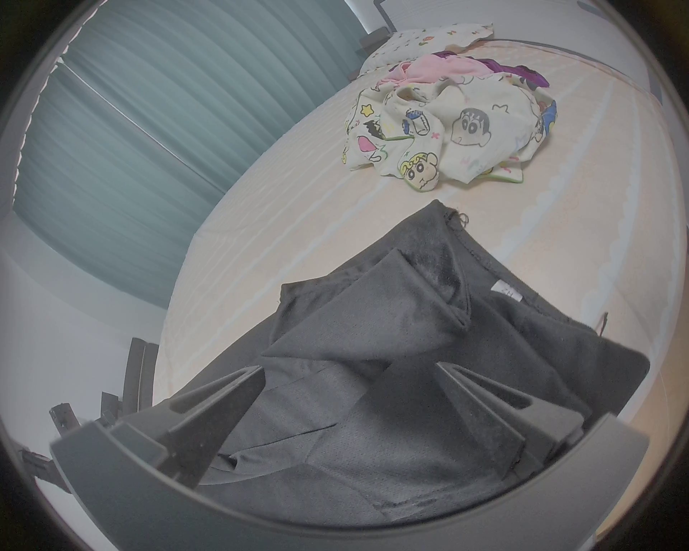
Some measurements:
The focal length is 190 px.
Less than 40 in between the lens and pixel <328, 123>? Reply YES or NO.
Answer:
YES.
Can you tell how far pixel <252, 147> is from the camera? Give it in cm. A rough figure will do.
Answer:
From where the picture was taken, pixel <252, 147> is about 113 cm away.
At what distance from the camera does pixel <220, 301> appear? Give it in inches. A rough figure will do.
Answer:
Seen from the camera, pixel <220, 301> lies at a depth of 13 in.
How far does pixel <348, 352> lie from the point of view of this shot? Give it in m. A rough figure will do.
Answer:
Pixel <348, 352> has a depth from the camera of 0.13 m.
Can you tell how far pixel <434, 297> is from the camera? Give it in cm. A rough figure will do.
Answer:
Pixel <434, 297> has a depth from the camera of 11 cm.
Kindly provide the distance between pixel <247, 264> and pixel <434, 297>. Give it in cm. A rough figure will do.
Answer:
Straight-line distance, pixel <247, 264> to pixel <434, 297>: 31 cm.
